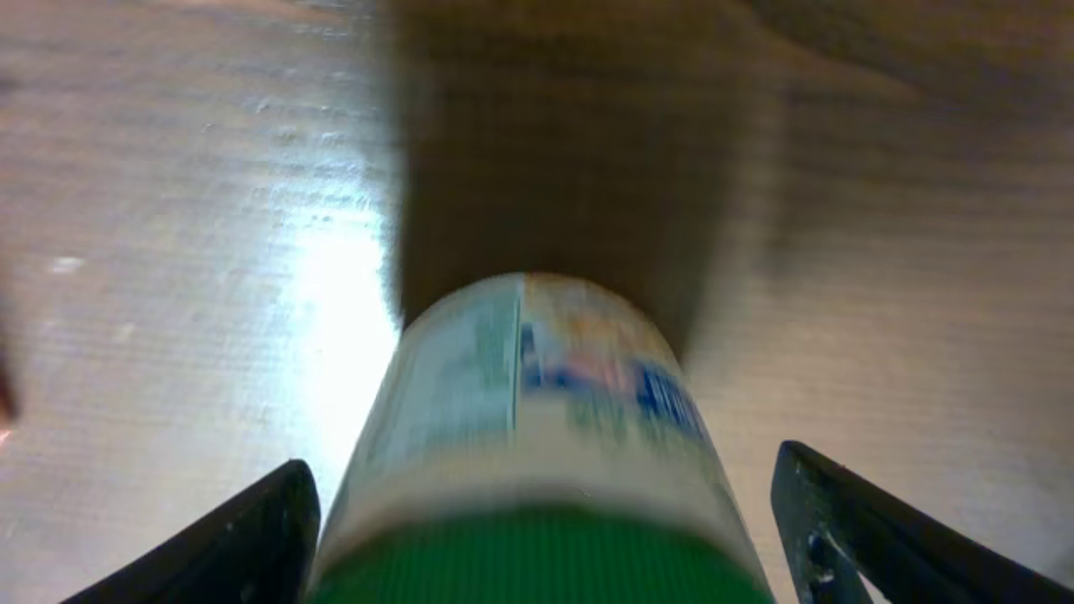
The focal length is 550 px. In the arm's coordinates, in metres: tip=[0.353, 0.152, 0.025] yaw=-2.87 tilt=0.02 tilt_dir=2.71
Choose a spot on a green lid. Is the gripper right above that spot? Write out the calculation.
Green lid: at (534, 554)
Spot straight below the gripper: (530, 380)
Error right in the picture: about 0.001 m
Error up in the picture: about 0.022 m (as if seen from straight overhead; perspective puts the point's pixel below the landing spot)
Picture right, in the arm's axes = (cos(yaw), sin(yaw)) = (cos(-2.87), sin(-2.87)) = (-0.963, -0.268)
Picture up, in the arm's axes = (-sin(yaw), cos(yaw)) = (0.268, -0.963)
Move = error right * picture right + error up * picture up = 0.001 * (-0.963, -0.268) + 0.022 * (0.268, -0.963) = (0.005, -0.021) m
New position = tip + move = (0.353, 0.152) + (0.005, -0.021) = (0.358, 0.131) m
Distance to move = sqrt(0.005^2 + (-0.021)^2) = 0.022 m
Lined up (within 0.02 m)? 0.022 >= 0.02, so no
